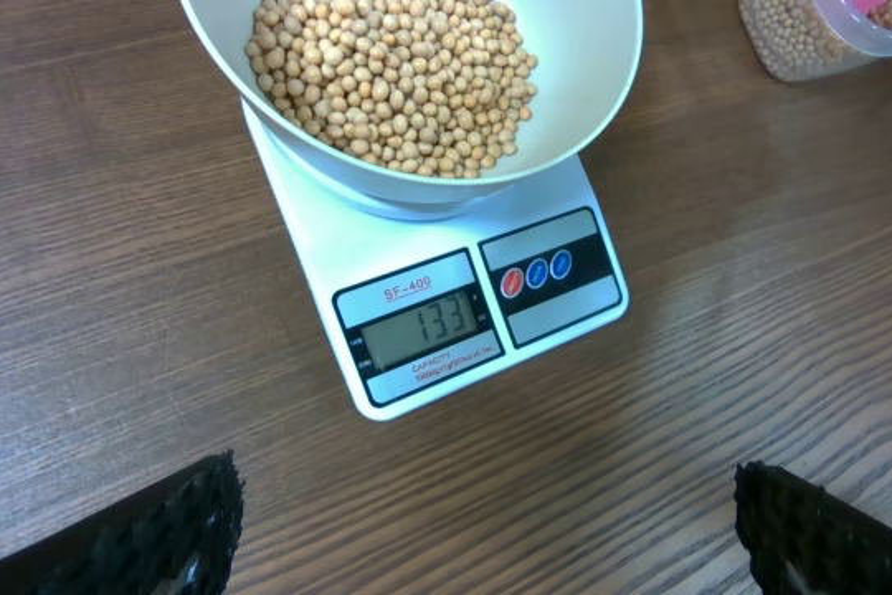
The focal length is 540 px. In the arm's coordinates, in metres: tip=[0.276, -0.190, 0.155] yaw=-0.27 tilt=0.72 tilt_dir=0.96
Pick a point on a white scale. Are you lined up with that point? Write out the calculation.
White scale: pixel (455, 291)
Where the gripper would land if lowered straight down: (399, 443)
Gap right in the image ≈ 0.021 m
Gap up in the image ≈ 0.071 m
Image right, in the arm's axes = (cos(yaw), sin(yaw)) = (cos(-0.27), sin(-0.27)) = (0.964, -0.267)
Image up, in the arm's axes = (-sin(yaw), cos(yaw)) = (0.267, 0.964)
Move = gap right × image right + gap up × image up = 0.021 × (0.964, -0.267) + 0.071 × (0.267, 0.964) = (0.039, 0.063) m
Goal = tip + move = (0.276, -0.190) + (0.039, 0.063) = (0.315, -0.127) m
Length of the move = √(0.039² + 0.063²) = 0.074 m
Lined up (within 0.02 m)? 0.074 ≥ 0.02, so no
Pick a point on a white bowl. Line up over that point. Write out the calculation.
White bowl: pixel (583, 33)
Where the gripper would land if lowered straight down: (399, 443)
Gap right in the image ≈ 0.064 m
Gap up in the image ≈ 0.180 m
Image right, in the arm's axes = (cos(yaw), sin(yaw)) = (cos(-0.27), sin(-0.27)) = (0.964, -0.267)
Image up, in the arm's axes = (-sin(yaw), cos(yaw)) = (0.267, 0.964)
Move = gap right × image right + gap up × image up = 0.064 × (0.964, -0.267) + 0.180 × (0.267, 0.964) = (0.110, 0.156) m
Goal = tip + move = (0.276, -0.190) + (0.110, 0.156) = (0.386, -0.034) m
Length of the move = √(0.110² + 0.156²) = 0.191 m
Lined up to begin with (within 0.02 m)? 0.191 ≥ 0.02, so no
